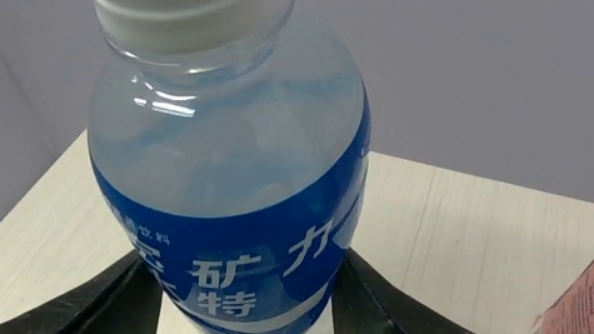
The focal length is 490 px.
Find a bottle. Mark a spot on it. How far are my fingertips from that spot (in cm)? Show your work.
Where the fingertips would meet: at (246, 254), depth ≈ 14.9 cm
Bottle: at (230, 129), depth ≈ 8.4 cm
Ahead = object depth - fingertip depth = 8.4 - 14.9 = -6.5 cm
Right of the fingertips ≈ 0.0 cm
Down from the fingertips ≈ -2.9 cm
Total distance = √(ahead² + right² + down²) = √((-6.5)² + 0.0² + (-2.9)²) = 7.1 cm
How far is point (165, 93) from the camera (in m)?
0.084
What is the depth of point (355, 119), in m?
0.094
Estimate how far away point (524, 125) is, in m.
0.396
